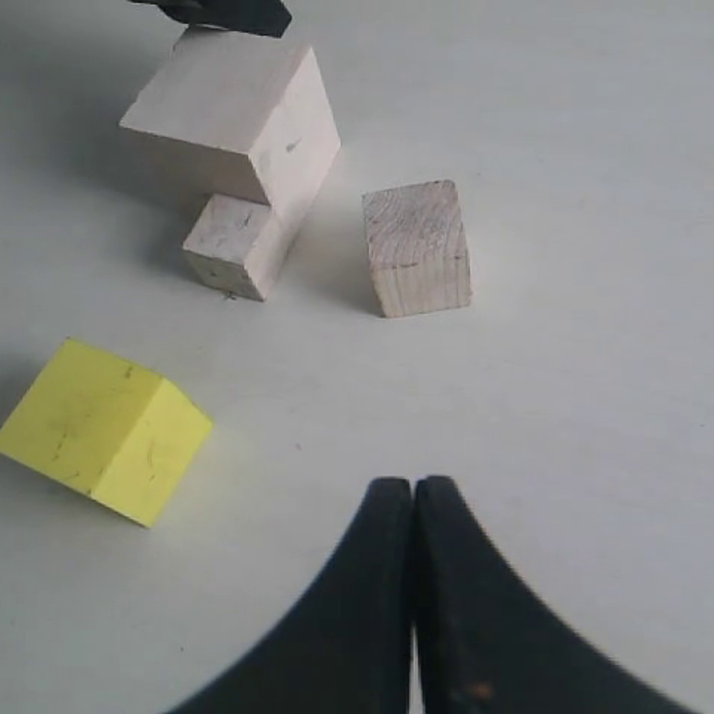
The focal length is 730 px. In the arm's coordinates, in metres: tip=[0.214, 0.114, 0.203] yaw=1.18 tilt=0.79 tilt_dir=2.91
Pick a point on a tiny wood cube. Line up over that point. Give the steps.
Tiny wood cube: pixel (414, 222)
Spot straight below the gripper: (474, 616)
Offset right in the picture ≈ -0.024 m
Offset up in the picture ≈ 0.184 m
Picture right, in the arm's axes = (cos(yaw), sin(yaw)) = (cos(1.18), sin(1.18)) = (0.381, 0.925)
Picture up, in the arm's axes = (-sin(yaw), cos(yaw)) = (-0.925, 0.381)
Move = offset right × picture right + offset up × picture up = -0.024 × (0.381, 0.925) + 0.184 × (-0.925, 0.381) = (-0.179, 0.048) m
Target = tip + move = (0.214, 0.114) + (-0.179, 0.048) = (0.035, 0.162) m
Length of the move = √((-0.179)² + 0.048²) = 0.185 m
Lined up to begin with (within 0.02 m)? 0.185 ≥ 0.02, so no
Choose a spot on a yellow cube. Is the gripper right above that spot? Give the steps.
Yellow cube: pixel (100, 423)
Spot straight below the gripper: (474, 616)
Offset right in the picture ≈ -0.163 m
Offset up in the picture ≈ 0.077 m
Picture right, in the arm's axes = (cos(yaw), sin(yaw)) = (cos(1.18), sin(1.18)) = (0.381, 0.925)
Picture up, in the arm's axes = (-sin(yaw), cos(yaw)) = (-0.925, 0.381)
Move = offset right × picture right + offset up × picture up = -0.163 × (0.381, 0.925) + 0.077 × (-0.925, 0.381) = (-0.133, -0.121) m
Target = tip + move = (0.214, 0.114) + (-0.133, -0.121) = (0.081, -0.007) m
Length of the move = √((-0.133)² + (-0.121)²) = 0.180 m
Lined up (within 0.02 m)? 0.180 ≥ 0.02, so no
